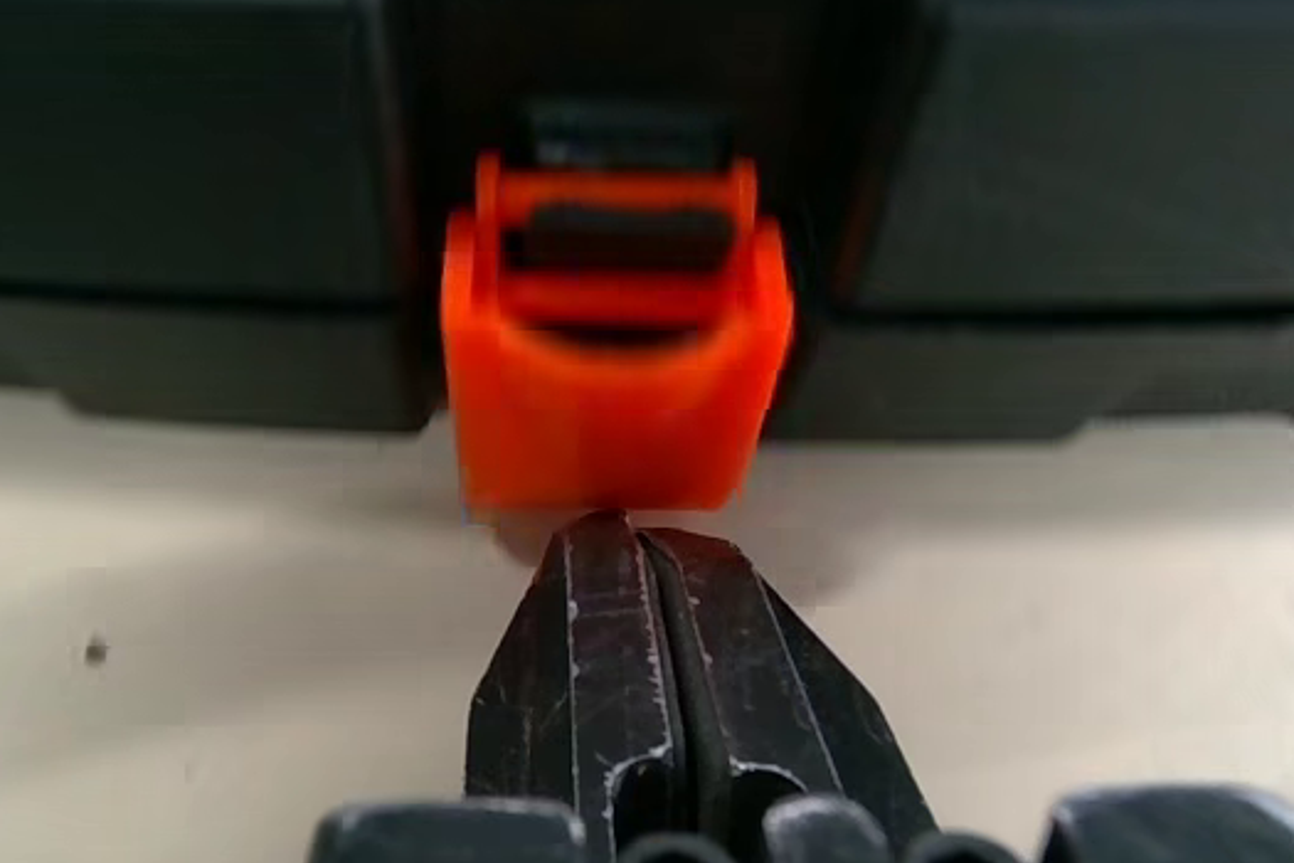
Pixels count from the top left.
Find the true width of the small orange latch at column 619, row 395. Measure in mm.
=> 25 mm
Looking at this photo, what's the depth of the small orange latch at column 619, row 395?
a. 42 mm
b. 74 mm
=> b
